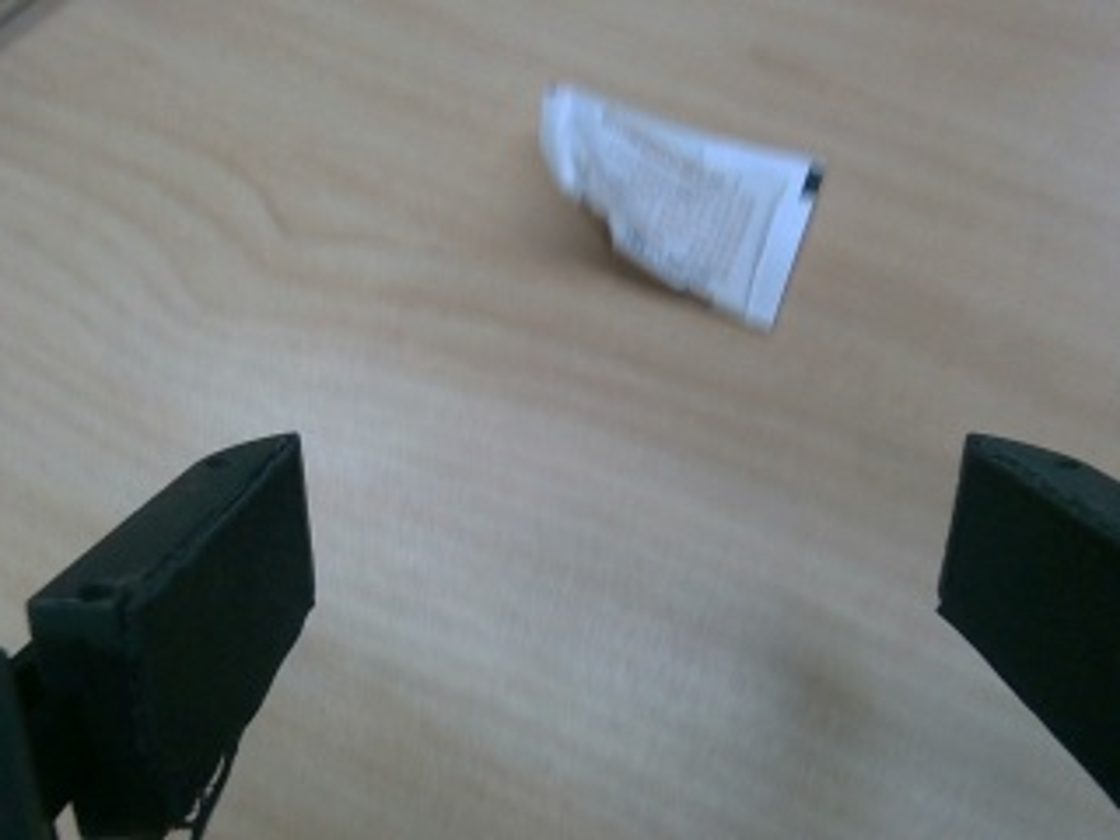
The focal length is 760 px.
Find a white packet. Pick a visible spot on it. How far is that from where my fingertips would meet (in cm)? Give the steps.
Where the fingertips would meet: at (622, 463), depth ≈ 11.2 cm
White packet: at (701, 197), depth ≈ 16.8 cm
Ahead = object depth − fingertip depth = 16.8 − 11.2 = 5.6 cm
Right of the fingertips ≈ 2.2 cm
Down from the fingertips ≈ -5.5 cm
Distance = √(ahead² + right² + down²) = √(5.6² + 2.2² + (-5.5)²) = 8.2 cm
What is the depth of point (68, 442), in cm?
15.0
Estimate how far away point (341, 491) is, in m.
0.143
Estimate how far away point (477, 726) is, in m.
0.123
